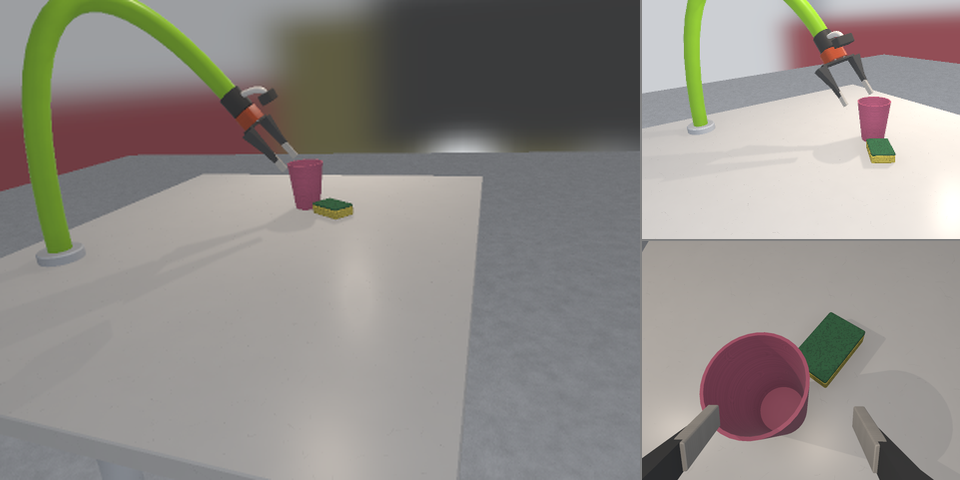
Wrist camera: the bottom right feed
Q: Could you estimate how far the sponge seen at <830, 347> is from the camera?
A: about 10.4 inches
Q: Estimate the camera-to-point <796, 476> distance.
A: about 9.2 inches
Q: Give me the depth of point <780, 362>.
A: about 8.6 inches
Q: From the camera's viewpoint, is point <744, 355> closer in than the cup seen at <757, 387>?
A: yes
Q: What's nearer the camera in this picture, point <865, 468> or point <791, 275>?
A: point <865, 468>
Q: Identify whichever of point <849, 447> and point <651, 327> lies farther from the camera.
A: point <651, 327>
